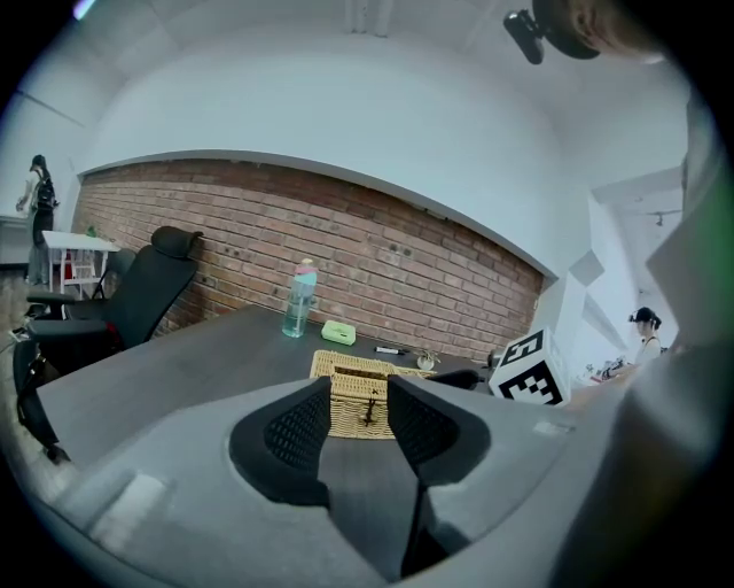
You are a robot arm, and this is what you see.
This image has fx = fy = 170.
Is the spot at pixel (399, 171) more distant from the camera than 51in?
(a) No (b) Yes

a

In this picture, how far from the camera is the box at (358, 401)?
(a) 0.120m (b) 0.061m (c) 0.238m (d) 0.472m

c

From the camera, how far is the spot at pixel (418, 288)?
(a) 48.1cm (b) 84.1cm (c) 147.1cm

b

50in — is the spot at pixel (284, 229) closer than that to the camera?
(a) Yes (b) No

a

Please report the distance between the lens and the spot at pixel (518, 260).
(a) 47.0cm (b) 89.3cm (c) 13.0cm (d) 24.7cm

b

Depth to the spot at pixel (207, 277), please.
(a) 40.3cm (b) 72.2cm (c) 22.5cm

b

